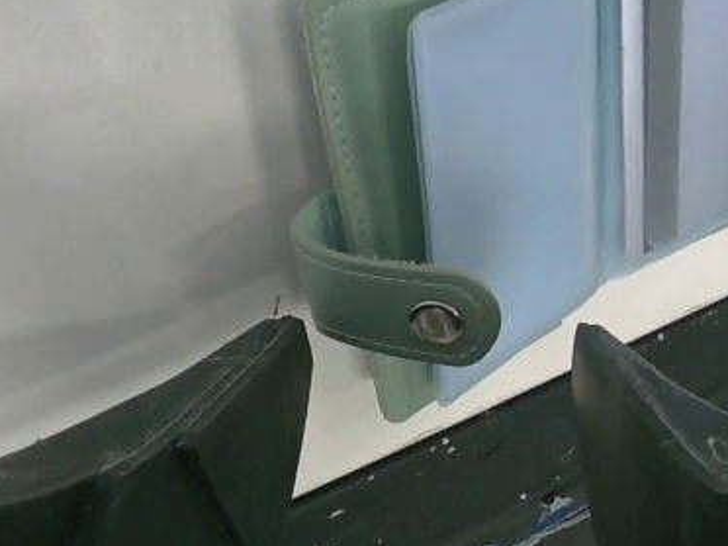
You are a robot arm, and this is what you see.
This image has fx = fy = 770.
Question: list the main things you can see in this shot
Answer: dark gripper fingers, green holder with snap strap, clear bluish plastic sleeves, pale surface, dark scuffed edge

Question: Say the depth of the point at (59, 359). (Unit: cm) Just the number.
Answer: 15.5

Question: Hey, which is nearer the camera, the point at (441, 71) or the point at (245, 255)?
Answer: point at (441, 71)

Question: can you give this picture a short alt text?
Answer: gripper near an open green snap-strap holder

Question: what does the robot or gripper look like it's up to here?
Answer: reaching for a strap with a snap

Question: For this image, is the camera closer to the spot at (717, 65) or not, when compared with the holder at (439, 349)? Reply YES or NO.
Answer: NO

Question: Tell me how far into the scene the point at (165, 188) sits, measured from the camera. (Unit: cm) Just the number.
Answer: 14.9

